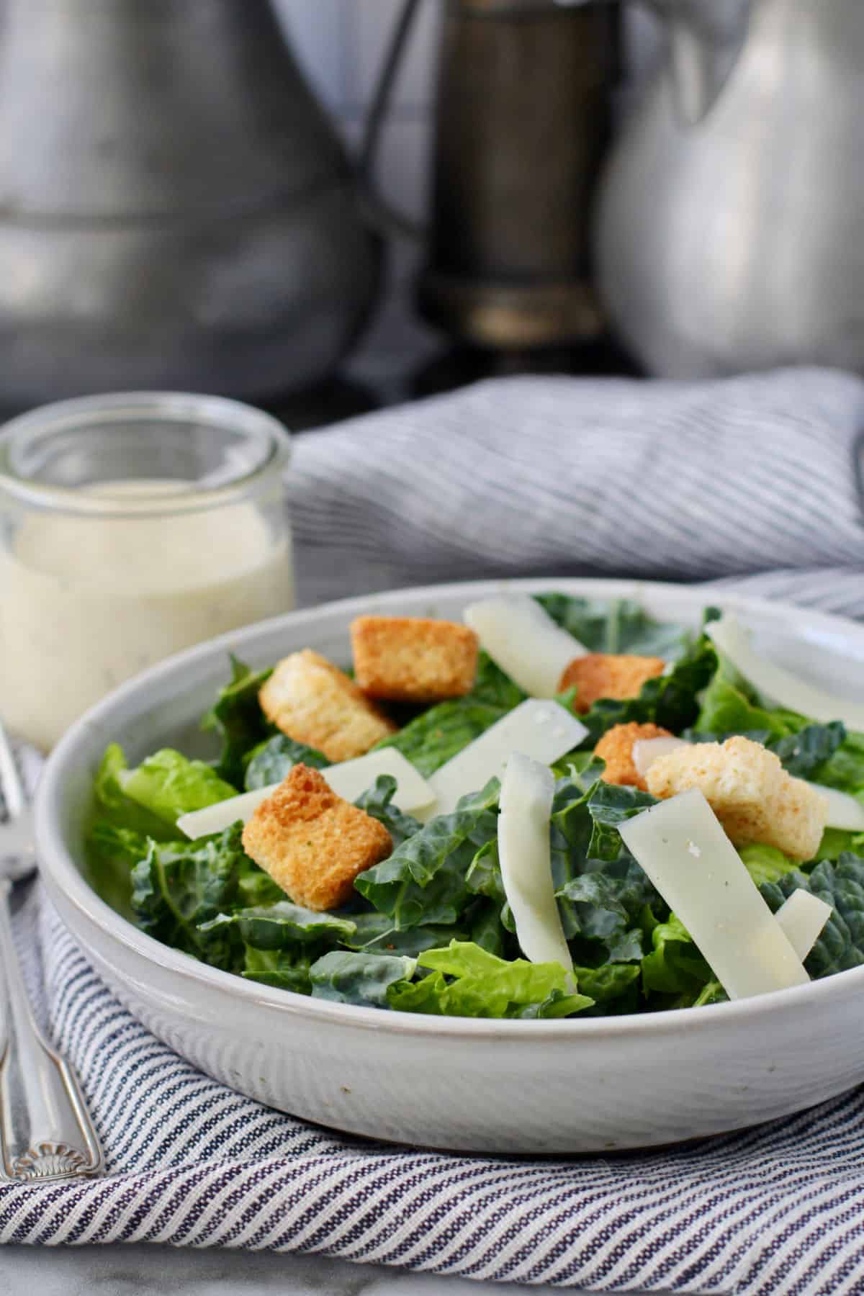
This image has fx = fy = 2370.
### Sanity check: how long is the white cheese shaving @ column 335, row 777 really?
5.4 centimetres

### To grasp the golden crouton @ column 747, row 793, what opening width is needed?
1.9 centimetres

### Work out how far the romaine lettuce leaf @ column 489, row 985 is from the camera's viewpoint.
46.1 centimetres

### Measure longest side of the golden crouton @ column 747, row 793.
3.7 centimetres

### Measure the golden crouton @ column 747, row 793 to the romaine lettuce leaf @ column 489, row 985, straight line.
6.8 centimetres

